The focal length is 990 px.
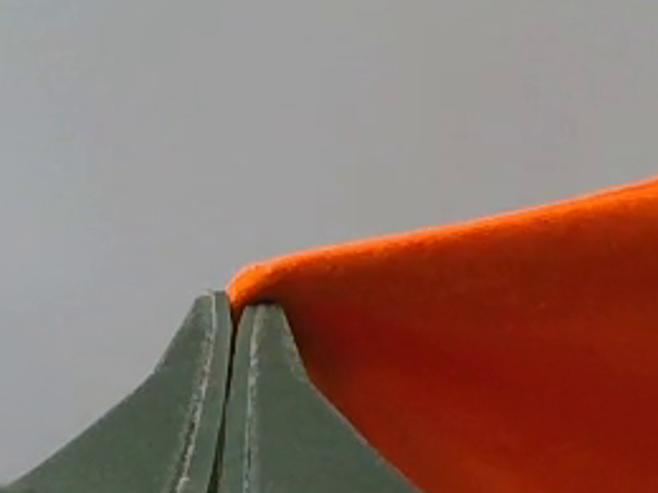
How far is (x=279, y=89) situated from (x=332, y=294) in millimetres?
777

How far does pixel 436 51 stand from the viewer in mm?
910

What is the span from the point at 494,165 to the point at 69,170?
39.6cm

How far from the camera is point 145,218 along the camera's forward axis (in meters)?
0.918

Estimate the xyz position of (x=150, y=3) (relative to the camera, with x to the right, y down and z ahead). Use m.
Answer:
(-0.162, -0.220, 0.880)

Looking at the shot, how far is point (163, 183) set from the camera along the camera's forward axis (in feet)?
2.995

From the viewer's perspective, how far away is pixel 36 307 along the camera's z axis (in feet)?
3.039

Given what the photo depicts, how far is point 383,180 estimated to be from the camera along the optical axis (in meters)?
0.929

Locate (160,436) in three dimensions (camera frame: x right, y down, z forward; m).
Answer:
(-0.016, 0.018, 0.092)

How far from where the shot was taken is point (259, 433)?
0.305 feet

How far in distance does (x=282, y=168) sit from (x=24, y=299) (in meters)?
0.273

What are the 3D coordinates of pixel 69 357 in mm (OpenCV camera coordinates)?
(-247, 105, 937)

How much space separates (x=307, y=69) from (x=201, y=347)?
0.801m

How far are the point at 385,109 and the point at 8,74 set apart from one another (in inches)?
13.66

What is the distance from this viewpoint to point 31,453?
95.1 centimetres

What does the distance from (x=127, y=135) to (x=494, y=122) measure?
0.341 m

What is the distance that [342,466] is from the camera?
0.086 meters

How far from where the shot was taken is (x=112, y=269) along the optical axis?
925mm
